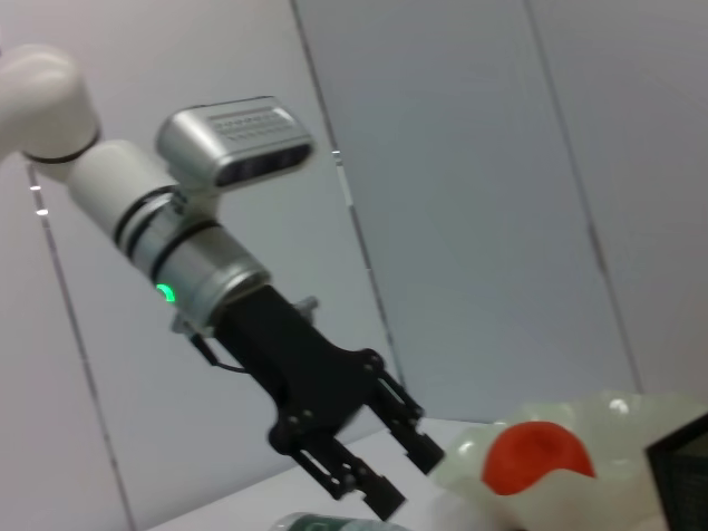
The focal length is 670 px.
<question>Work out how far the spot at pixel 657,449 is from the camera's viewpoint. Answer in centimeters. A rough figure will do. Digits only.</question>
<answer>31</answer>
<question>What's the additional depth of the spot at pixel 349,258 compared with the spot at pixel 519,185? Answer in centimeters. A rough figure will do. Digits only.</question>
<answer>26</answer>
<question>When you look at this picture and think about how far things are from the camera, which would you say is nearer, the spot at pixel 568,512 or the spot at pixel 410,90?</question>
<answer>spot at pixel 568,512</answer>
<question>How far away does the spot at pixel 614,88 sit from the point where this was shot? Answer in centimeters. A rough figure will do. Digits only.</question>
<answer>59</answer>
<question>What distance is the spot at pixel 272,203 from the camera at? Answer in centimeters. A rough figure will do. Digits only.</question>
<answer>94</answer>
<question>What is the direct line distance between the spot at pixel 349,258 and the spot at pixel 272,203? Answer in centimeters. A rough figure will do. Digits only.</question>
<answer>14</answer>
